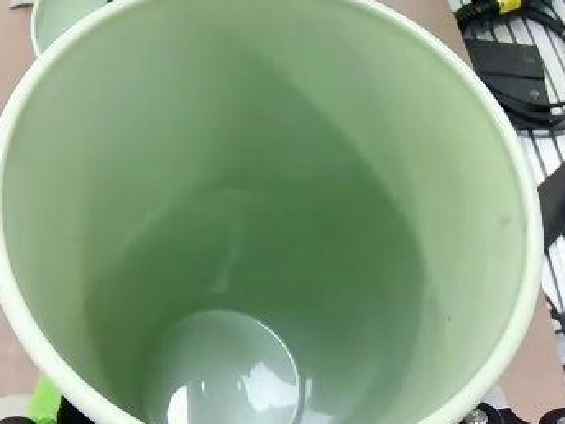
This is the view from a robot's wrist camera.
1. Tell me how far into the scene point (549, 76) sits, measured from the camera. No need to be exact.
75 cm
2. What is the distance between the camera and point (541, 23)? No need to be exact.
80 cm
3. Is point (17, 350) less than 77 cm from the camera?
yes
